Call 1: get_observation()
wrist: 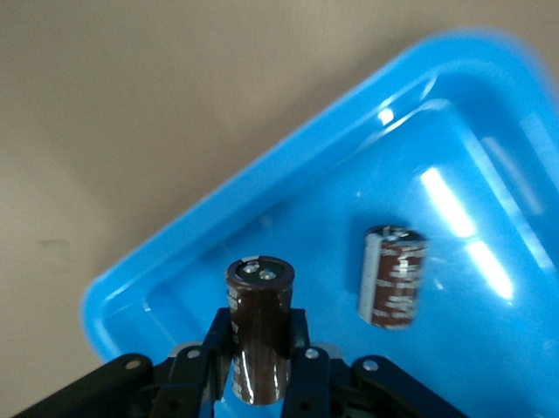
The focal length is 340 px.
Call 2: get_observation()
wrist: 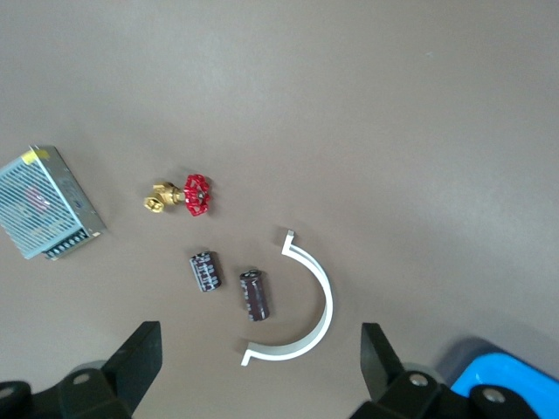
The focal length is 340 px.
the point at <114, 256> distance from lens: 473 millimeters.
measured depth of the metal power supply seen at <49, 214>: 434 millimeters.
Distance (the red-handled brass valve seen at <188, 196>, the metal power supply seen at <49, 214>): 196 millimeters.
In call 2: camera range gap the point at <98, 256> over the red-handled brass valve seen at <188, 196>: 78 millimeters.
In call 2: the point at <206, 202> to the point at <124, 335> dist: 249 millimeters.
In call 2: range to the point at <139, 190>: 449 millimeters.
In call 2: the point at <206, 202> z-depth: 430 millimeters.
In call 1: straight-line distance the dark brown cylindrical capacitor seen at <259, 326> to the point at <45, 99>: 183 millimeters.
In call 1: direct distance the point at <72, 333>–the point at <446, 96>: 281 millimeters.
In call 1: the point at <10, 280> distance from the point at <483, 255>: 306 millimeters.
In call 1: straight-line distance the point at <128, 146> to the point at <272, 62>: 96 millimeters.
